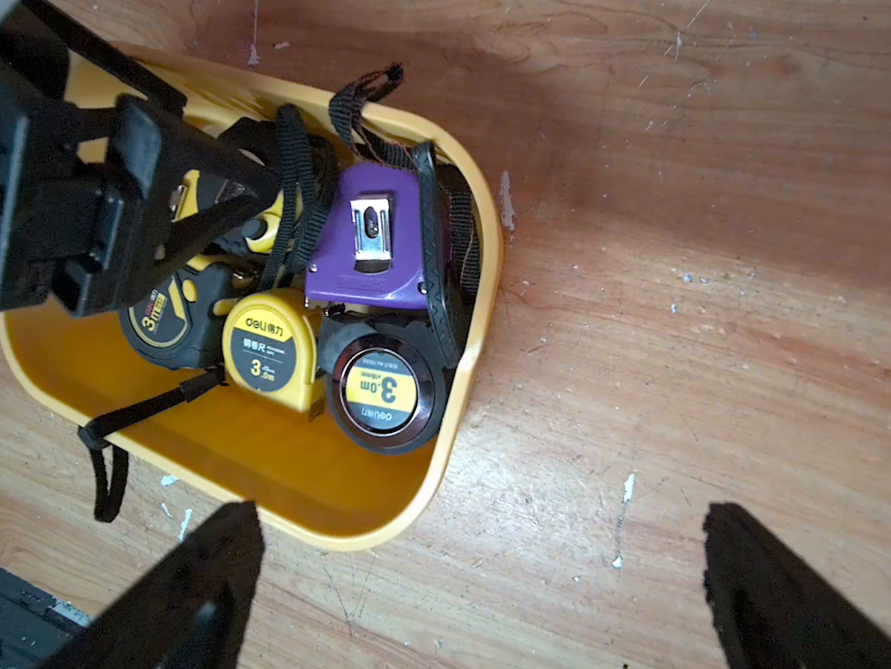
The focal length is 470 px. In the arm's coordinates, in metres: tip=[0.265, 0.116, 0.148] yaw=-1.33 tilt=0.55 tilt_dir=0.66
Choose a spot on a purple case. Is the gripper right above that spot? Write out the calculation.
Purple case: at (371, 235)
Where the gripper would land: (560, 386)
Error right in the picture ~ -0.077 m
Error up in the picture ~ 0.066 m
Picture right, in the arm's axes = (cos(yaw), sin(yaw)) = (cos(-1.33), sin(-1.33)) = (0.238, -0.971)
Picture up, in the arm's axes = (-sin(yaw), cos(yaw)) = (0.971, 0.238)
Move = error right * picture right + error up * picture up = -0.077 * (0.238, -0.971) + 0.066 * (0.971, 0.238) = (0.046, 0.090) m
Goal = tip + move = (0.265, 0.116) + (0.046, 0.090) = (0.311, 0.206) m
Distance to move = sqrt(0.046**2 + 0.090**2) = 0.101 m
Lined up (within 0.02 m)? 0.101 >= 0.02, so no
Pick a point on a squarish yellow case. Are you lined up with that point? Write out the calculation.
Squarish yellow case: at (270, 351)
Where the gripper would land: (560, 386)
Error right in the picture ~ -0.136 m
Error up in the picture ~ 0.016 m
Picture right, in the arm's axes = (cos(yaw), sin(yaw)) = (cos(-1.33), sin(-1.33)) = (0.238, -0.971)
Picture up, in the arm's axes = (-sin(yaw), cos(yaw)) = (0.971, 0.238)
Move = error right * picture right + error up * picture up = -0.136 * (0.238, -0.971) + 0.016 * (0.971, 0.238) = (-0.017, 0.136) m
Goal = tip + move = (0.265, 0.116) + (-0.017, 0.136) = (0.248, 0.252) m
Distance to move = sqrt((-0.017)**2 + 0.136**2) = 0.137 m
Lined up (within 0.02 m)? 0.137 >= 0.02, so no
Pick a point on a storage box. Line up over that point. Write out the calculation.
Storage box: at (270, 459)
Where the gripper would land: (560, 386)
Error right in the picture ~ -0.129 m
Error up in the picture ~ -0.029 m
Picture right, in the arm's axes = (cos(yaw), sin(yaw)) = (cos(-1.33), sin(-1.33)) = (0.238, -0.971)
Picture up, in the arm's axes = (-sin(yaw), cos(yaw)) = (0.971, 0.238)
Move = error right * picture right + error up * picture up = -0.129 * (0.238, -0.971) + (-0.029) * (0.971, 0.238) = (-0.059, 0.118) m
Goal = tip + move = (0.265, 0.116) + (-0.059, 0.118) = (0.206, 0.234) m
Distance to move = sqrt((-0.059)**2 + 0.118**2) = 0.132 m
Lined up before the move (within 0.02 m)? 0.132 >= 0.02, so no
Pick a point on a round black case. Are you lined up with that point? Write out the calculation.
Round black case: at (382, 390)
Where the gripper would land: (560, 386)
Error right in the picture ~ -0.070 m
Error up in the picture ~ 0.005 m
Picture right, in the arm's axes = (cos(yaw), sin(yaw)) = (cos(-1.33), sin(-1.33)) = (0.238, -0.971)
Picture up, in the arm's axes = (-sin(yaw), cos(yaw)) = (0.971, 0.238)
Move = error right * picture right + error up * picture up = -0.070 * (0.238, -0.971) + 0.005 * (0.971, 0.238) = (-0.012, 0.069) m
Goal = tip + move = (0.265, 0.116) + (-0.012, 0.069) = (0.253, 0.185) m
Distance to move = sqrt((-0.012)**2 + 0.069**2) = 0.070 m
Lined up (within 0.02 m)? 0.070 >= 0.02, so no
